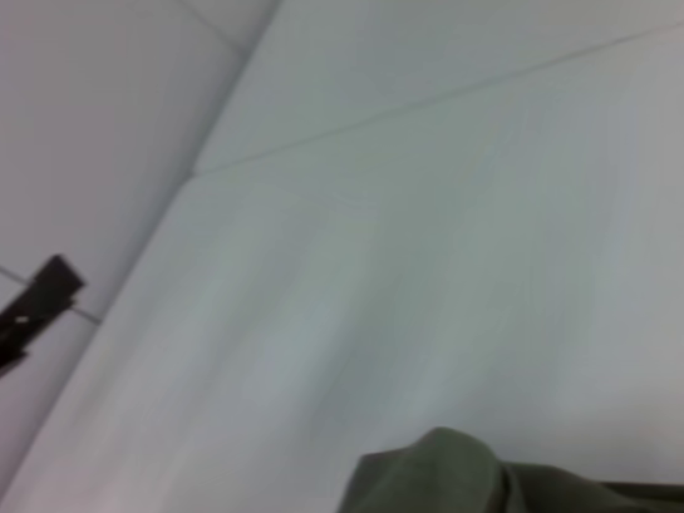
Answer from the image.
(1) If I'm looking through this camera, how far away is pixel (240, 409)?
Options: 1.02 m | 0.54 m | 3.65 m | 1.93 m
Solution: 0.54 m
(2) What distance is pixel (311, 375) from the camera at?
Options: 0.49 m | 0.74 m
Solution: 0.49 m
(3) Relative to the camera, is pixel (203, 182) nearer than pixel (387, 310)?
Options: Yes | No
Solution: No
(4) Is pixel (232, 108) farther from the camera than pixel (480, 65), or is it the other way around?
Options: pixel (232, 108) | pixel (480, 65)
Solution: pixel (232, 108)
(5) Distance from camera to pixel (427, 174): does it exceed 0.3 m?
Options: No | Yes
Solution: Yes
